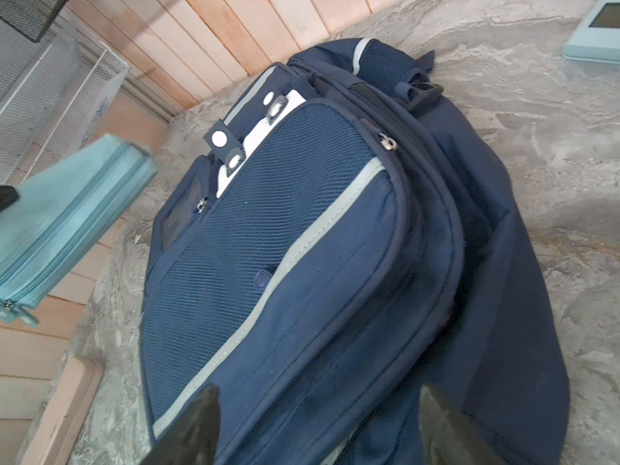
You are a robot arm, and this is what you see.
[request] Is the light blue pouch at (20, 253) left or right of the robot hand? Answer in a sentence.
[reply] From the hand's current position, the light blue pouch is to the left.
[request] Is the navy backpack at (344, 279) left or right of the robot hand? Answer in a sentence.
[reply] From the hand's current position, the navy backpack is to the right.
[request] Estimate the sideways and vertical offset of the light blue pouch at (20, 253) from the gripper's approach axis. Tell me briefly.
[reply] You'd move 30.3 cm left and 9.0 cm down.
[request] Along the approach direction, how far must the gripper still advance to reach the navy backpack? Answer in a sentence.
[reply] Moving straight along its axis, the tool tip reaches the level of the navy backpack after 6.0 cm.
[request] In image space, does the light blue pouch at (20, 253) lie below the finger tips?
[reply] No.
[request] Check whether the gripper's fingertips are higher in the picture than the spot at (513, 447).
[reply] Yes.
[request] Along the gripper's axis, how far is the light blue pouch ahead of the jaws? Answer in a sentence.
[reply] Measured along the approach axis, the fingertips are short of the light blue pouch by 21.8 cm.
